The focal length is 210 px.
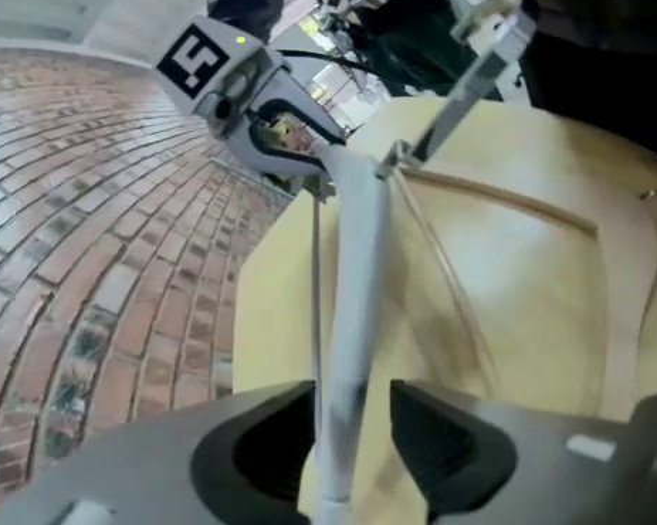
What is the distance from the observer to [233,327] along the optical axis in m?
0.44

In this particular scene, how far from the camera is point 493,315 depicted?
102mm

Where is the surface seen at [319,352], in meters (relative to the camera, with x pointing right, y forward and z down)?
(-0.009, 0.201, 0.089)

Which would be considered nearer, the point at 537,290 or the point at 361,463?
the point at 537,290

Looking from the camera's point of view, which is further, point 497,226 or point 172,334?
point 172,334

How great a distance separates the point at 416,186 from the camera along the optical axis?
0.657 ft

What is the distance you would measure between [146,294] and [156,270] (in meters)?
0.07

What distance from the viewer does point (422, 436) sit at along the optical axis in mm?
72

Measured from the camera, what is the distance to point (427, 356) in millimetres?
122

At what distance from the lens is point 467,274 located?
0.412 ft

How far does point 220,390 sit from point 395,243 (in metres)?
0.37

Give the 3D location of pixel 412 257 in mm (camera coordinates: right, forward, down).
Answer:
(68, 168, -5)

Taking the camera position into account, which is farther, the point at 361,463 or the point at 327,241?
the point at 327,241

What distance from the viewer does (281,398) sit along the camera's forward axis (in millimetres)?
87

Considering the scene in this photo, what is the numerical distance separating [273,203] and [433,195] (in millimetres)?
1170

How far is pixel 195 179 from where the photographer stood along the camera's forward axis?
0.82 metres

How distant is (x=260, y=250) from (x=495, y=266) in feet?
1.61

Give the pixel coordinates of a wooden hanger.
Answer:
(622, 291)
